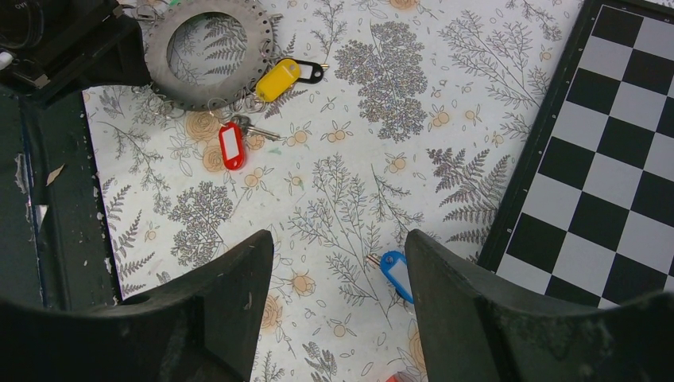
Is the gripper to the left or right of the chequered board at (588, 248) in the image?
left

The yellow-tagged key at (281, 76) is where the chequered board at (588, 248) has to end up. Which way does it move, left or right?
left

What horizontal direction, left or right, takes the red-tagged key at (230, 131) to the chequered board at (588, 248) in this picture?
right

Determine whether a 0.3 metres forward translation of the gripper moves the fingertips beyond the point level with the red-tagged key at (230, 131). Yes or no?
yes

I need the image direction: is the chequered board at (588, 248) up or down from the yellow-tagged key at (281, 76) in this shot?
down

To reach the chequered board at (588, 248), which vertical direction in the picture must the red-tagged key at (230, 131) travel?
down

